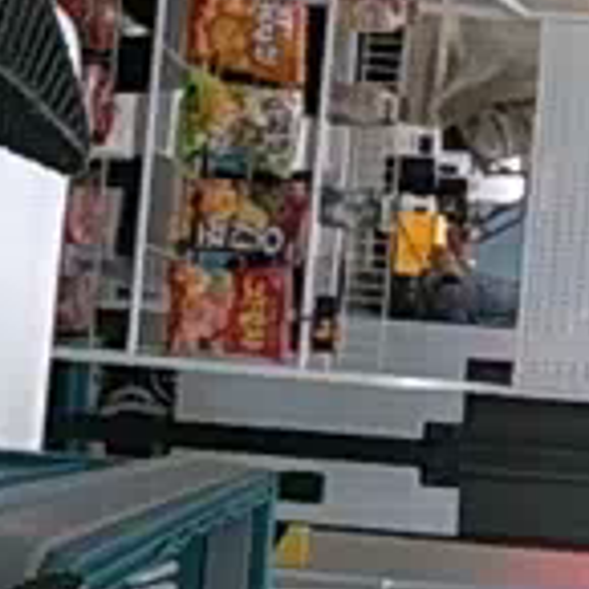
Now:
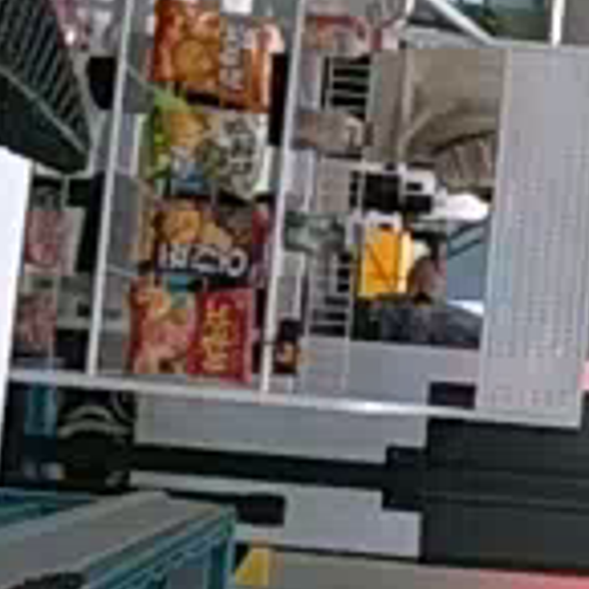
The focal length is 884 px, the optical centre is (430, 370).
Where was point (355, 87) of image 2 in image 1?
[389, 62]
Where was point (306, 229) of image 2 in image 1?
[342, 204]
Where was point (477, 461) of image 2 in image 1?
[515, 437]
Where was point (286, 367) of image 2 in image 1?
[323, 343]
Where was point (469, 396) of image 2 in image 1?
[506, 372]
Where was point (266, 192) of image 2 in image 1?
[302, 170]
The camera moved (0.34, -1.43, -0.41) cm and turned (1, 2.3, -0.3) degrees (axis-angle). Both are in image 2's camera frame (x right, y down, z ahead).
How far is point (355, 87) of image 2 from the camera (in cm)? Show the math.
Same point in image 1: (389, 62)
Lens distortion: small
Without the rotation = (389, 62) rotated by (-1, -2.3, 0.3) degrees = (355, 78)
Disparity in y = 78 - 87 = -9 px, too small to triangulate
Estimated depth: about 178.0 cm
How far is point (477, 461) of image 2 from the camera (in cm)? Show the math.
Same point in image 1: (515, 437)
Lens distortion: small
Without the rotation = (515, 437) rotated by (-1, -2.3, 0.3) degrees = (479, 453)
Disparity in y = 453 - 461 = -8 px, too small to triangulate
Estimated depth: about 157.3 cm
